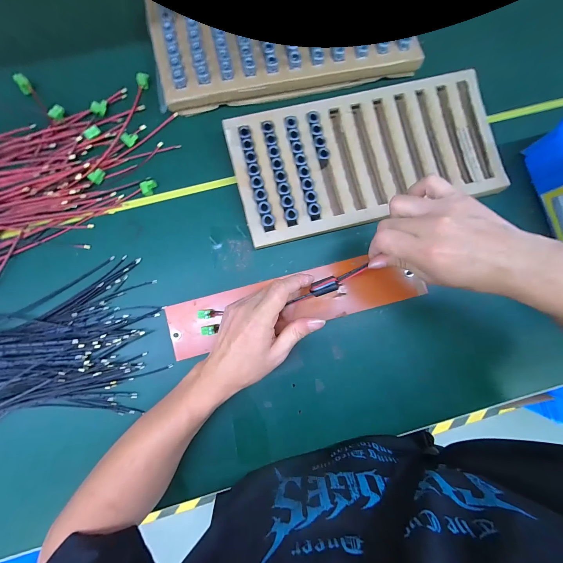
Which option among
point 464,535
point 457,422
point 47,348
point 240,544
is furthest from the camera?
point 457,422

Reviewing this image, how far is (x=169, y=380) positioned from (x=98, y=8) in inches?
29.04

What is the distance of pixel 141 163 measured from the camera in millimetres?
366

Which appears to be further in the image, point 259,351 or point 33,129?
point 33,129

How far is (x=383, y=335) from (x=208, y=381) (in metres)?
0.243

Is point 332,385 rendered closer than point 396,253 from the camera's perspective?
No

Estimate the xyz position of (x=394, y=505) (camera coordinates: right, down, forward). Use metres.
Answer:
(0.097, 0.193, 0.228)

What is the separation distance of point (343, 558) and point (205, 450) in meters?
0.206

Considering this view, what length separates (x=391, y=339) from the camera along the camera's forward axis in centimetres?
37.8

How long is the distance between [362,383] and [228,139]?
375 mm

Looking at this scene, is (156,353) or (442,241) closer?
(442,241)

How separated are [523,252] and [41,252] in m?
0.544

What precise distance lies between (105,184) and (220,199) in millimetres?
161

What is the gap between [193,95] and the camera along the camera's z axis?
35.3 cm

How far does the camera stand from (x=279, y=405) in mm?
353

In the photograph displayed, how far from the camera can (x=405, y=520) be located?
8.25 inches

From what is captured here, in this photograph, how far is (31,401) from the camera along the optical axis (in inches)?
12.76

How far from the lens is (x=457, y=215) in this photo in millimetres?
236

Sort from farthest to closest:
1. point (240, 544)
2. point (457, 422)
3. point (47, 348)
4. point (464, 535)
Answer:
point (457, 422) → point (47, 348) → point (240, 544) → point (464, 535)

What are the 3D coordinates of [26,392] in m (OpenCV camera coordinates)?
(-0.311, 0.135, 0.321)

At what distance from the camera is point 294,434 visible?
351mm

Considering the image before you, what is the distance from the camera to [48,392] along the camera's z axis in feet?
1.068

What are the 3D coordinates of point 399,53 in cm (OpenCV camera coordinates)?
(16.7, -32.2, 37.2)
